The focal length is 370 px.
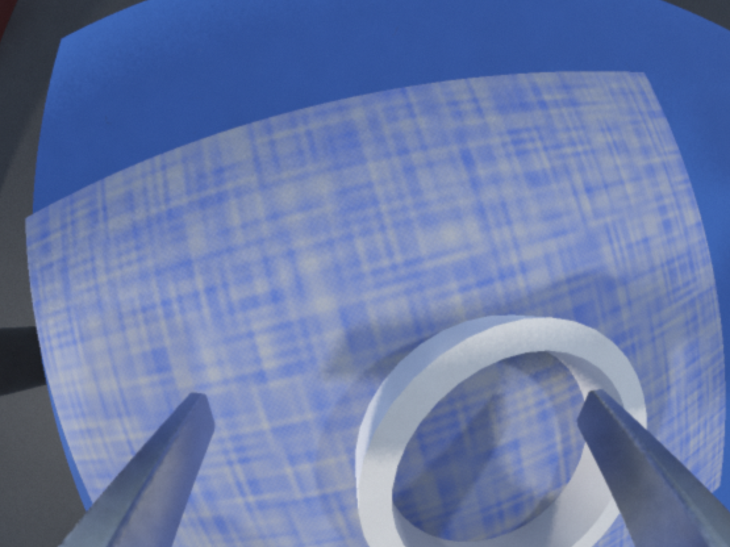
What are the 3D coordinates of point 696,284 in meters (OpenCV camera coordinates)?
(0.148, 0.005, 0.117)

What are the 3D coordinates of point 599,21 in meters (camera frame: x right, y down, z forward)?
(0.116, -0.125, 0.126)

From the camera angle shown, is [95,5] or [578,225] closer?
[578,225]

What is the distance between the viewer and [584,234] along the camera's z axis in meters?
0.115

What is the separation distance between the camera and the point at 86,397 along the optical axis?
0.102 metres

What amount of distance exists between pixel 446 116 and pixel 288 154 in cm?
5.5

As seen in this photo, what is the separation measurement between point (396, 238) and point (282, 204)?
37 millimetres

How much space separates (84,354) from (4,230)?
3.827ft

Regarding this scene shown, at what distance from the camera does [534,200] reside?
0.377 feet

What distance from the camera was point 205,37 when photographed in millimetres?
115

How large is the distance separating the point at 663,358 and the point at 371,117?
148mm

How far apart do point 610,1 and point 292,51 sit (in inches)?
6.80

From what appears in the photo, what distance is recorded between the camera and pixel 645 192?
118 millimetres

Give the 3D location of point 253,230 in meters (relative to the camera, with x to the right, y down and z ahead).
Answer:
(-0.035, -0.013, 0.110)

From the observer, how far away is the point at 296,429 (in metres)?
0.106

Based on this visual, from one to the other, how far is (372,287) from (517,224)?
5.2 cm

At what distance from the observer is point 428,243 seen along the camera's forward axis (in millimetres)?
112

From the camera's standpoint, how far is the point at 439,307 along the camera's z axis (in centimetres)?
11.1

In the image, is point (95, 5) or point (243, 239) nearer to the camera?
point (243, 239)

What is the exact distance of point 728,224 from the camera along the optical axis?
122 millimetres
